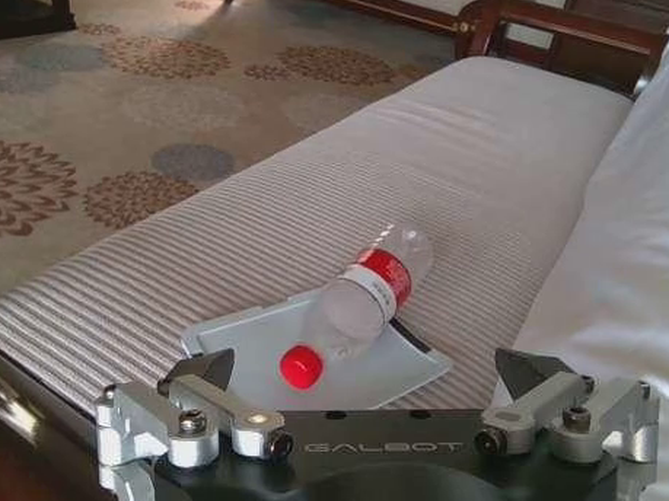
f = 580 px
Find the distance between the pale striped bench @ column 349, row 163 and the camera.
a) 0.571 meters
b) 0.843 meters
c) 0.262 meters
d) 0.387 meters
b
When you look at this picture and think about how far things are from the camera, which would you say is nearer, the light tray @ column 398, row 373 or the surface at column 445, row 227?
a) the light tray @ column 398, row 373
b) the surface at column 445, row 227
a
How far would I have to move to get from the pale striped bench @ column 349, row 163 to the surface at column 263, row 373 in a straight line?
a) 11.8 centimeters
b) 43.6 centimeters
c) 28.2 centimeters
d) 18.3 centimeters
b
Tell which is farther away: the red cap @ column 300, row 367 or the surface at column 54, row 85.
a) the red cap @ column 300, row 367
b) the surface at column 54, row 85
b
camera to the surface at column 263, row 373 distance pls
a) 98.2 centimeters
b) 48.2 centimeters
b
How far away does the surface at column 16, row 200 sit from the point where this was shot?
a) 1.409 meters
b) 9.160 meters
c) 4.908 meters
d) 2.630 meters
a
